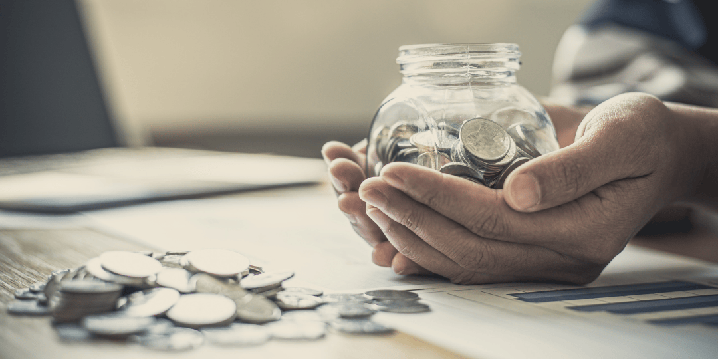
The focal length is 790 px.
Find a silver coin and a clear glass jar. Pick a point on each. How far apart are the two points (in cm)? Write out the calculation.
Silver coin: at (171, 340), depth ≈ 27.3 cm
Clear glass jar: at (459, 114), depth ≈ 34.3 cm
Gap across the image ≈ 13.7 cm
Depth gap = 34.3 - 27.3 = 7.0 cm
Distance = √(gap across the image² + depth gap²) = √(13.7² + 7.0²) = 15.4 cm
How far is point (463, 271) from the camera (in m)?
0.343
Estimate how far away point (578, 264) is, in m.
0.342
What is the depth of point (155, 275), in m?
0.313
